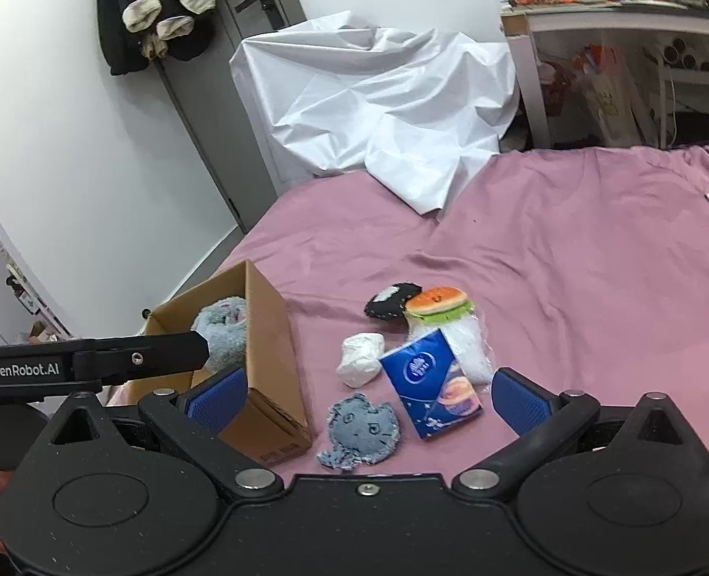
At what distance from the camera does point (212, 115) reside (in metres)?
1.385

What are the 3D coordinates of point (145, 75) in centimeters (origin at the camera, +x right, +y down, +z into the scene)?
(-89.0, -88.1, 124.3)

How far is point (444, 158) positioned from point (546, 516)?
0.649 m

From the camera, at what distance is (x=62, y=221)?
1.056m

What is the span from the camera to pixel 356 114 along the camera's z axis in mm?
768

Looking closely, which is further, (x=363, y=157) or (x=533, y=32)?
(x=363, y=157)

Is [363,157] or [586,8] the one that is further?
[363,157]

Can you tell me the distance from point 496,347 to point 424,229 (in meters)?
0.224

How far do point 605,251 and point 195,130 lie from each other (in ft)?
5.380

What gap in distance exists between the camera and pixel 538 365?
27.3cm

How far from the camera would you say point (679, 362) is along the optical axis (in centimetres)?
21.6

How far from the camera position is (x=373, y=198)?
59.7 cm

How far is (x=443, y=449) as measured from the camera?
260 mm

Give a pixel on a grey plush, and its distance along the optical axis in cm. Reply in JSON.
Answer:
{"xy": [223, 331], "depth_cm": 37.4}

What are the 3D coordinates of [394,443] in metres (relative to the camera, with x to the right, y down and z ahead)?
(0.030, 0.118, 0.271)

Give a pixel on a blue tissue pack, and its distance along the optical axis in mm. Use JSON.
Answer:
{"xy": [432, 383], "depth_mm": 264}

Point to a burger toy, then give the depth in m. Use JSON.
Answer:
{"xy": [440, 301], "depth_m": 0.331}

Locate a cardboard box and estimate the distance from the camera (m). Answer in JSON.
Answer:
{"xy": [269, 349], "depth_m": 0.325}

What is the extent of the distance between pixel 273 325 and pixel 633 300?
1.136ft

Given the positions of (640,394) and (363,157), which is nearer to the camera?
(640,394)

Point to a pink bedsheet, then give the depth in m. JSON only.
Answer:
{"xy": [588, 247], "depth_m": 0.344}

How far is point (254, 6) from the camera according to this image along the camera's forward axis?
0.974 meters
